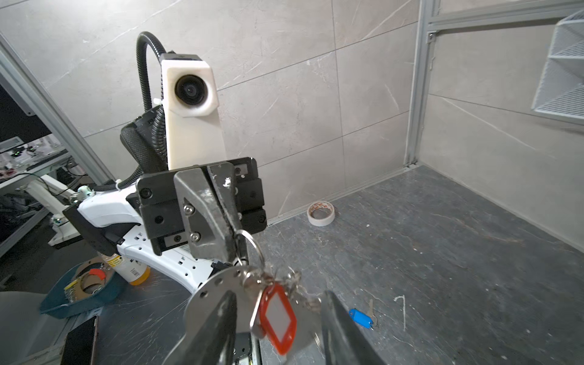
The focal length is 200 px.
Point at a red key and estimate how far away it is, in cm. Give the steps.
Position in the image: (277, 315)
Edge pixels: (260, 326), (293, 312)
Size in the image = sqrt((293 - 260)^2 + (326 - 312)^2) = 36 px
True size: about 1.8 cm
Distance = focal length * true size / size in the image = 200 * 1.8 / 36 = 10.0 cm
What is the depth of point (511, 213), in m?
0.534
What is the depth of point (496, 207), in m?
0.559
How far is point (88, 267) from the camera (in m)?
0.713
